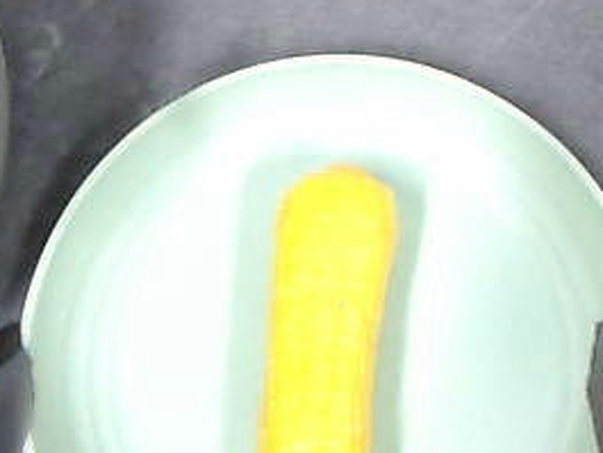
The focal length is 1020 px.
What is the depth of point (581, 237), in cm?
33.6
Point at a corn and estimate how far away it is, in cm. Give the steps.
Pixel: (335, 221)
Opposite edges: (264, 385), (371, 397)
Size in the image = sqrt((371 - 264)^2 + (397 - 385)^2) = 108 px
True size: about 3.2 cm
Distance = focal length * true size / size in the image = 1020 * 3.2 / 108 = 30.2 cm
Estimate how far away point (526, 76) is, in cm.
37.6
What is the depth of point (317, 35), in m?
0.389
